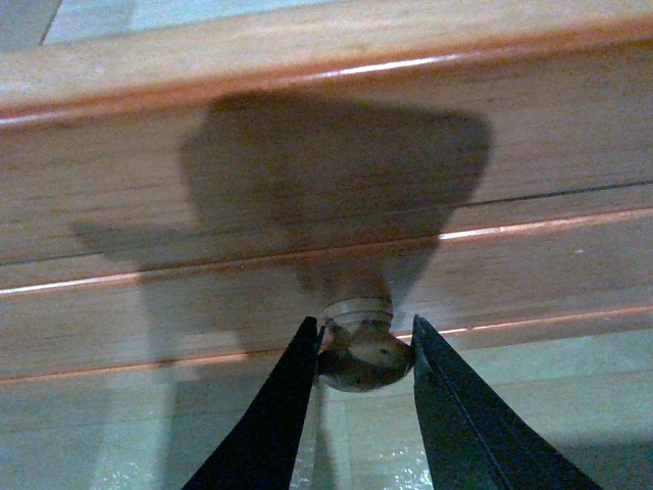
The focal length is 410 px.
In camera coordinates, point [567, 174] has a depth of 6 cm.
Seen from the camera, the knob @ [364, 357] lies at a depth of 9 cm.
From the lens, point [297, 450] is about 6 cm away.
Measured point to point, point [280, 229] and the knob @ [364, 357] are 4 cm apart.
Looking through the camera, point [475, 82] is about 5 cm away.
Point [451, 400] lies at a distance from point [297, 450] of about 3 cm.
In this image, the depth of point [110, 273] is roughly 8 cm.
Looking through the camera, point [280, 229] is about 7 cm away.
